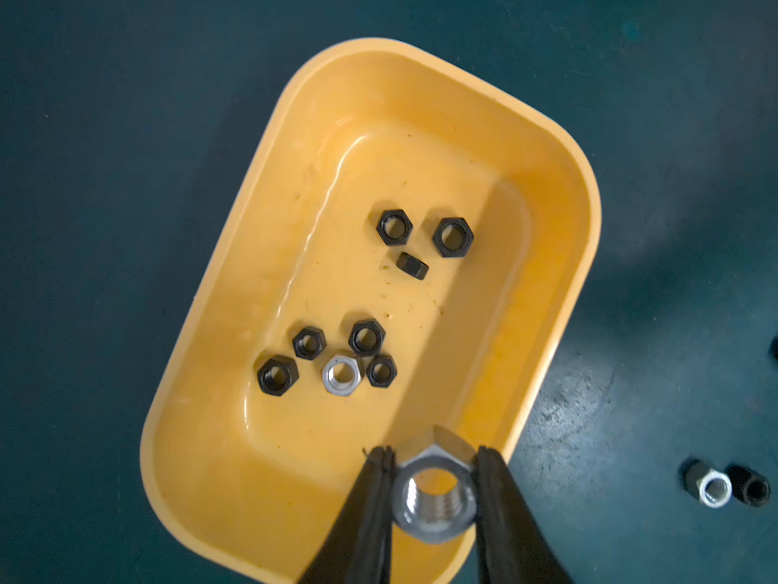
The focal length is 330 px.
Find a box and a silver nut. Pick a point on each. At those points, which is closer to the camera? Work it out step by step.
Box: pixel (429, 151), depth ≈ 21.4 cm
Silver nut: pixel (434, 498), depth ≈ 9.4 cm
Comparison: 9.4 < 21.4
Closer: silver nut
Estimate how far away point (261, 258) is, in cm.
17.8
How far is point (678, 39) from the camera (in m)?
0.22
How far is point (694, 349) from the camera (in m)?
0.23
